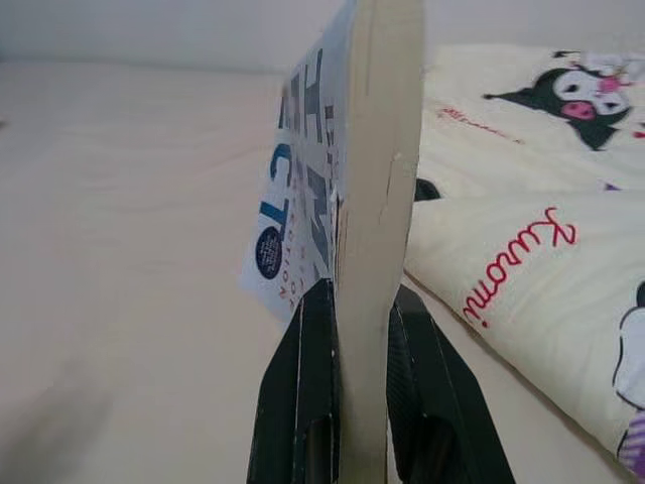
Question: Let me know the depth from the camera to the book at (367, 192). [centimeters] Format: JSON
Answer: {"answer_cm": 7.7}

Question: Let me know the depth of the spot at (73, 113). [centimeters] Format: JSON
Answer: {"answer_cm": 92.4}

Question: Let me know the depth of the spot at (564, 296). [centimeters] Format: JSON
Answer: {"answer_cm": 36.8}

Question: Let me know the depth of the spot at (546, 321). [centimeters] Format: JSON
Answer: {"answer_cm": 36.5}

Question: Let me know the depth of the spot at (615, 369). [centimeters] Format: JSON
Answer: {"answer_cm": 32.4}

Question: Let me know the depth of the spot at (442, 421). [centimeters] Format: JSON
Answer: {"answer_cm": 6.5}

